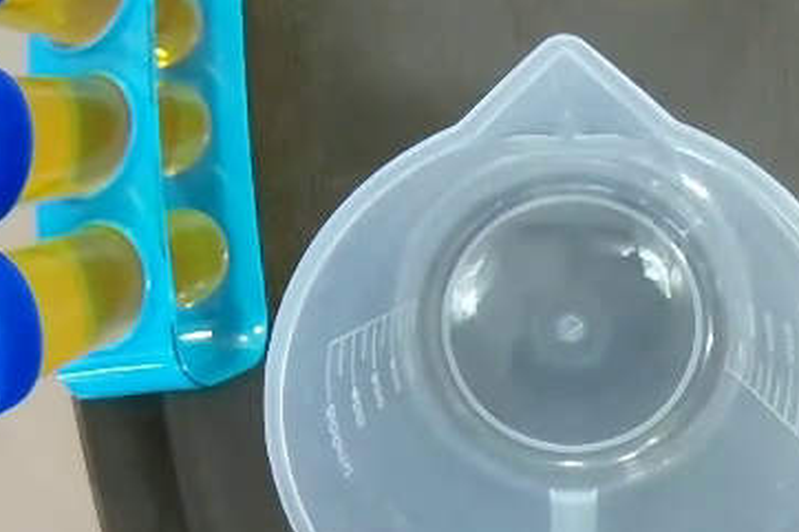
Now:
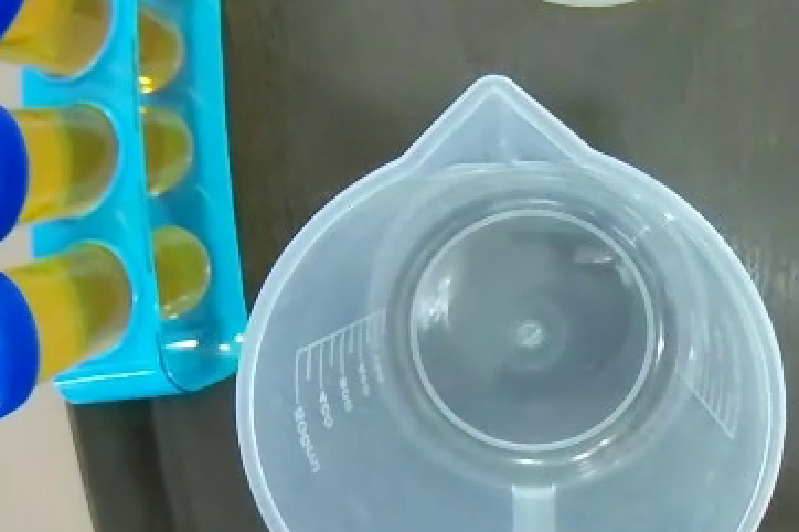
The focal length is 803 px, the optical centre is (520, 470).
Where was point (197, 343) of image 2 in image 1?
[213, 334]
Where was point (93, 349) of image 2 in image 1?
[102, 340]
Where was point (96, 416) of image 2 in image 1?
[104, 411]
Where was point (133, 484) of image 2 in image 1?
[144, 484]
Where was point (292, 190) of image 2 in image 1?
[317, 173]
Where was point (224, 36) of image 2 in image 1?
[245, 9]
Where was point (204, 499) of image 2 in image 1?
[219, 501]
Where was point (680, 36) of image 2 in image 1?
[732, 16]
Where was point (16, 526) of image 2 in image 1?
[20, 526]
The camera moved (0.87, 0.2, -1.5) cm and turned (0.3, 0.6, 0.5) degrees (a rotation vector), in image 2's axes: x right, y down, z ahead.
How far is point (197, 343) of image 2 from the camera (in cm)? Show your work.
In image 1: (213, 334)
Lens distortion: too large to triangulate
Estimated depth ≈ 21.5 cm
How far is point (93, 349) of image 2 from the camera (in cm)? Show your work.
In image 1: (102, 340)
Lens distortion: too large to triangulate
Estimated depth ≈ 17.7 cm
